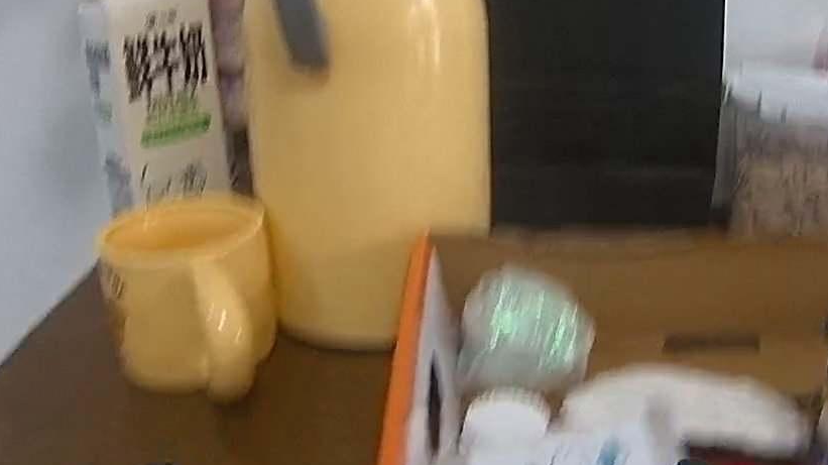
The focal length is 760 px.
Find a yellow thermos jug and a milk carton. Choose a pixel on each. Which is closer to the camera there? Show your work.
Yellow thermos jug: pixel (367, 18), depth ~ 35.2 cm
Milk carton: pixel (142, 9), depth ~ 43.1 cm
Depths: 35.2 < 43.1
Closer: yellow thermos jug
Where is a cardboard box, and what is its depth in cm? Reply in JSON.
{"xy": [697, 301], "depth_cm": 39.4}
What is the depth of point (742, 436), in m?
0.296
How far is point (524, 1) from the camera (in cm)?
48.5
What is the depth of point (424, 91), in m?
0.378
